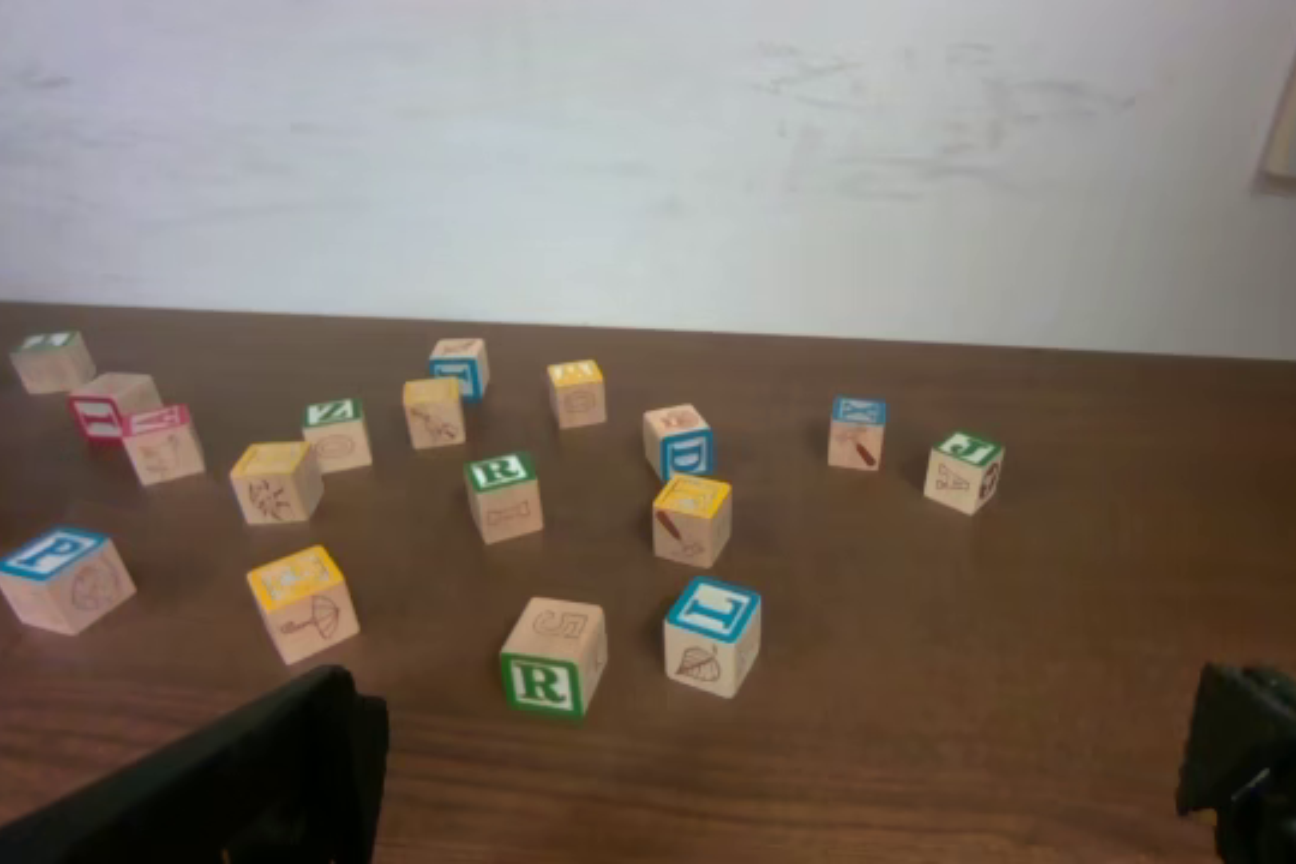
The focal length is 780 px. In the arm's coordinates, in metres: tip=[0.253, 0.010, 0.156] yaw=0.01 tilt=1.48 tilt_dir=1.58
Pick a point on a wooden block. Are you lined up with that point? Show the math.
Wooden block: pixel (66, 584)
Going straight down, the gripper lands: below the image
Offset right in the image ≈ -0.283 m
Offset up in the image ≈ 0.179 m
Image right, in the arm's axes = (cos(yaw), sin(yaw)) = (cos(0.01), sin(0.01)) = (1.000, 0.010)
Image up, in the arm's axes = (-sin(yaw), cos(yaw)) = (-0.010, 1.000)
Move = offset right · image right + offset up · image up = -0.283 · (1.000, 0.010) + 0.179 · (-0.010, 1.000) = (-0.285, 0.176) m
Target = tip + move = (0.253, 0.010) + (-0.285, 0.176) = (-0.032, 0.186) m
Distance to move = √((-0.285)² + 0.176²) = 0.335 m
Lined up (within 0.02 m)? 0.335 ≥ 0.02, so no
